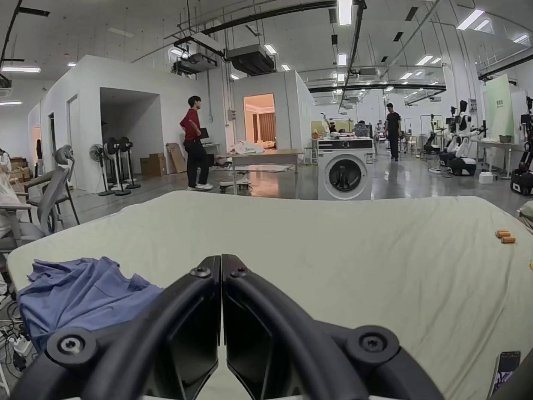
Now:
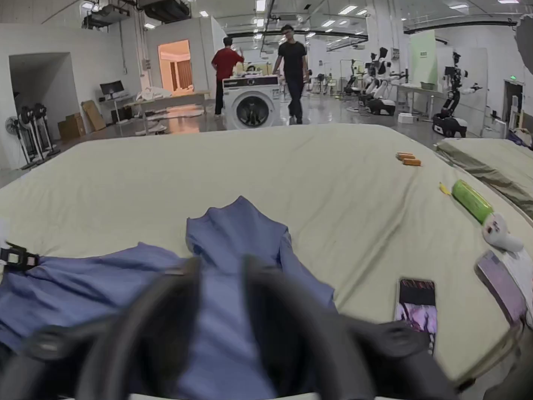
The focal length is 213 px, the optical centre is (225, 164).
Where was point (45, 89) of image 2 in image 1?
[132, 125]
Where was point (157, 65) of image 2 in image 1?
[241, 117]
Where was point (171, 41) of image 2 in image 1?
[256, 93]
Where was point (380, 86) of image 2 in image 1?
[462, 143]
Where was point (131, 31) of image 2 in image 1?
[218, 81]
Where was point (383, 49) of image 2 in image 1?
[463, 102]
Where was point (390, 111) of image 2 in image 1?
[471, 170]
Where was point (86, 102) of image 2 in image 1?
[171, 144]
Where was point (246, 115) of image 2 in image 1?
[336, 177]
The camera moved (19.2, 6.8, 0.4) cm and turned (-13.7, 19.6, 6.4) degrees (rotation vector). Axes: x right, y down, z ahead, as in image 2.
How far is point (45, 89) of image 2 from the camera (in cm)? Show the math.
Match in image 1: (132, 125)
Lens distortion: too large to triangulate
Estimated depth ≈ 457.5 cm
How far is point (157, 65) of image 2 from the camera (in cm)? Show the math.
Match in image 1: (241, 117)
Lens distortion: too large to triangulate
Estimated depth ≈ 673.0 cm
